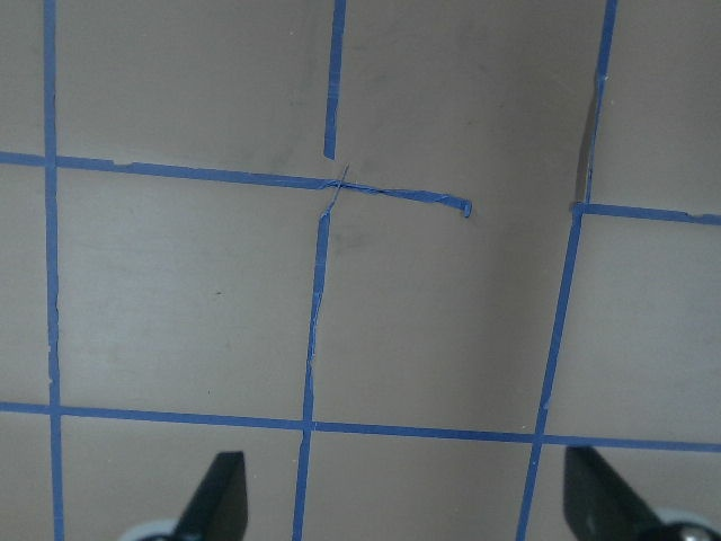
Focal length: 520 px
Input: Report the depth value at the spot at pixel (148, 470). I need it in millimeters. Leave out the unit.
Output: 527
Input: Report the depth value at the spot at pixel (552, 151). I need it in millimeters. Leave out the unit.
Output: 481
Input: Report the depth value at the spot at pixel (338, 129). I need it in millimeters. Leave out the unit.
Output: 468
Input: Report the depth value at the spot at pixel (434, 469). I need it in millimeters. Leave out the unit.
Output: 542
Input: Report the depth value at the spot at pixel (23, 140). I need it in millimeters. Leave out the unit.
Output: 457
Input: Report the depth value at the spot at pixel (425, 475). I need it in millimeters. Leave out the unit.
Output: 543
